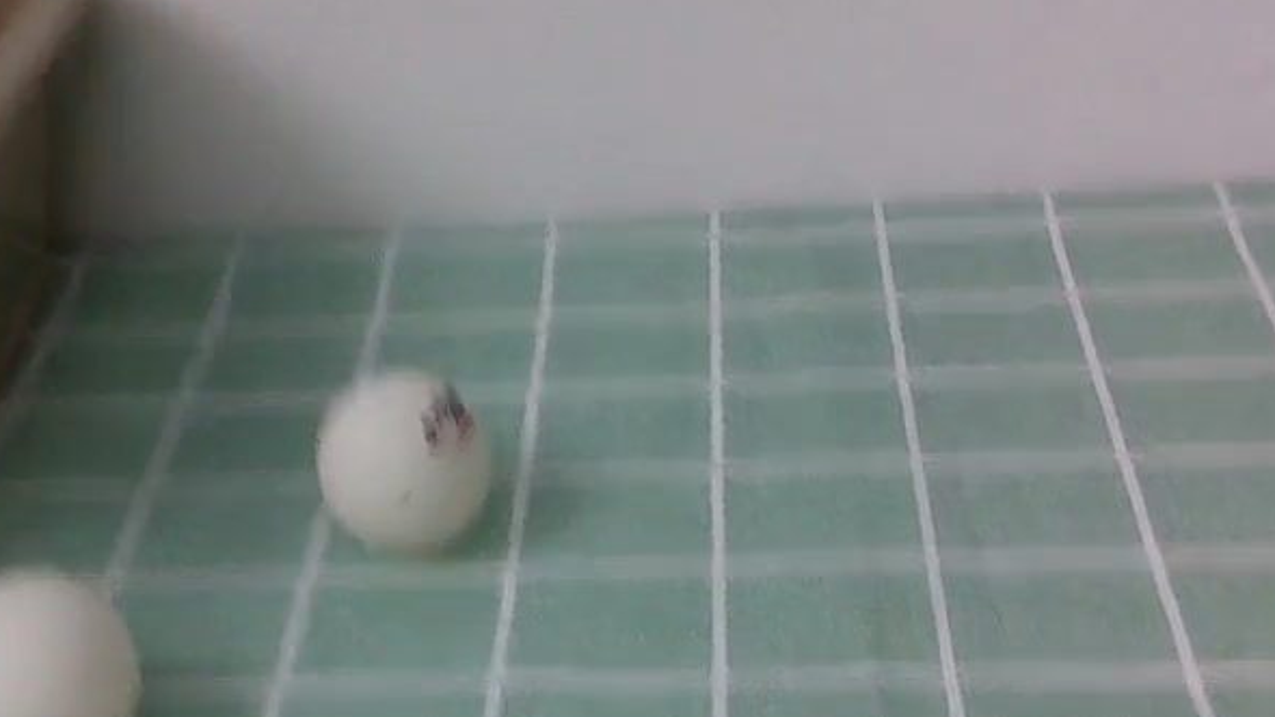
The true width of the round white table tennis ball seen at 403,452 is 40 millimeters.
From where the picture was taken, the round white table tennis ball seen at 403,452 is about 433 millimeters away.
